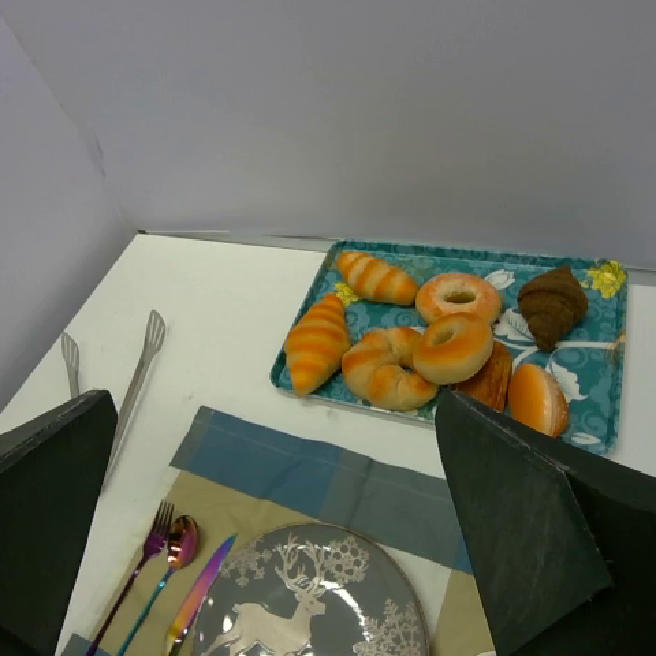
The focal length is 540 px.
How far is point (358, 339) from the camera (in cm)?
68.1
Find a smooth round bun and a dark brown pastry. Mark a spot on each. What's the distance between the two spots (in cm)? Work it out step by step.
Smooth round bun: pixel (454, 349), depth ~ 55.0 cm
Dark brown pastry: pixel (554, 301), depth ~ 58.7 cm
Difference across the image ~ 13.3 cm
Depth difference = 58.7 - 55.0 = 3.7 cm
Straight-line distance = sqrt(difference across the image**2 + depth difference**2) = sqrt(13.3**2 + 3.7**2) = 13.8 cm
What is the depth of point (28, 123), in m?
0.799
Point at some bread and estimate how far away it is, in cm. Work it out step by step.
Position in the image: (377, 280)
Edges: (367, 298), (384, 261)
Span in the image = sqrt((384 - 367)**2 + (298 - 261)**2) = 41 px
Physical span ~ 5.4 cm
Depth = focal length * physical span / span in the image = 540 * 5.4 / 41 = 71.1 cm
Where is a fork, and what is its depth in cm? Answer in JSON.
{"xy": [156, 540], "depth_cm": 58.4}
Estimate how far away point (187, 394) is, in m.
0.710
